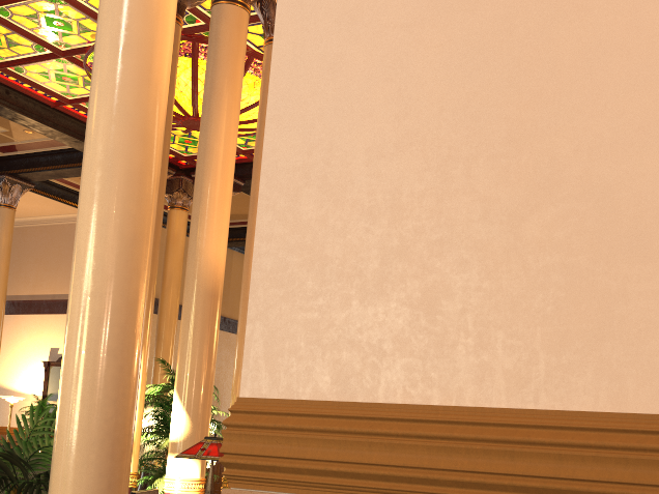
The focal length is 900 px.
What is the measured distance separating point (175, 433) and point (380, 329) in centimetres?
674

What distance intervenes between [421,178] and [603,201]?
0.39 metres

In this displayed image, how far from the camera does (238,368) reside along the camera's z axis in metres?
9.10

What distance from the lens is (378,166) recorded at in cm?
196

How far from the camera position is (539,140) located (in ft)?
5.83

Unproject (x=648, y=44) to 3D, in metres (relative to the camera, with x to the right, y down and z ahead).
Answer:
(0.58, -0.37, 1.71)

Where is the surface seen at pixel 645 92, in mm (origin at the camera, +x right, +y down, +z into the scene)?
(576, -283, 1685)

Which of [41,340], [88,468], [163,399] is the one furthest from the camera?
[41,340]

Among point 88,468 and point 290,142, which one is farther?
point 88,468

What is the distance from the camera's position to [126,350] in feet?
14.0

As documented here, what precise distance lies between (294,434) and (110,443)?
8.22 feet

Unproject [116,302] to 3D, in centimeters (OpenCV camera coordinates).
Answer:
(-96, 27, 428)

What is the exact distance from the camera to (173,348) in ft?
53.4

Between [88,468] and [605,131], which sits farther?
[88,468]

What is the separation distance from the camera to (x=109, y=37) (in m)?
4.56

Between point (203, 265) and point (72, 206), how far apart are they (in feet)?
38.9

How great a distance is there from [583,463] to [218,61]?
788cm

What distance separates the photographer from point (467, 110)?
6.16ft

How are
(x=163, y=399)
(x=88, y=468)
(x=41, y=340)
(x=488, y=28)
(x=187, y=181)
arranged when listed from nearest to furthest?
(x=488, y=28) → (x=88, y=468) → (x=163, y=399) → (x=187, y=181) → (x=41, y=340)

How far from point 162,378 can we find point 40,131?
4.38 metres

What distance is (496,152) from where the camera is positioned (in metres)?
1.82

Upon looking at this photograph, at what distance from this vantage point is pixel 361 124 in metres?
2.01

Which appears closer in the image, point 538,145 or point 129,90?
point 538,145
